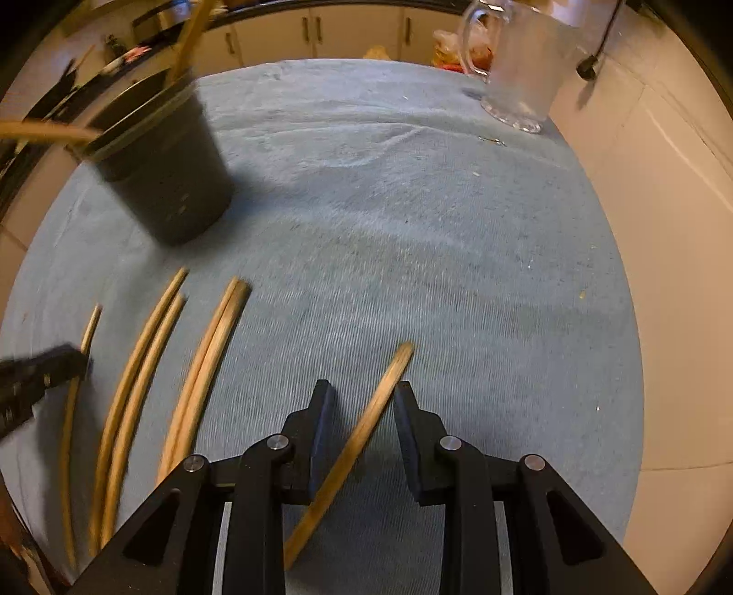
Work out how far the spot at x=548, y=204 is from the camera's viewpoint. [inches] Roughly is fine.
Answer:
7in, roughly.
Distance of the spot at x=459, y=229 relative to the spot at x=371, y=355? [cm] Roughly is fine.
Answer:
It's about 9cm.
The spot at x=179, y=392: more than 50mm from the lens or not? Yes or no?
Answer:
yes
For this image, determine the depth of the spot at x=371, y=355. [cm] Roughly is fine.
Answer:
Its depth is about 13cm.
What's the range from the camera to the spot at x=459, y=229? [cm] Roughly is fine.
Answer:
It's about 16cm away.
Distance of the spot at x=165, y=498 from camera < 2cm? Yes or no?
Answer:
no
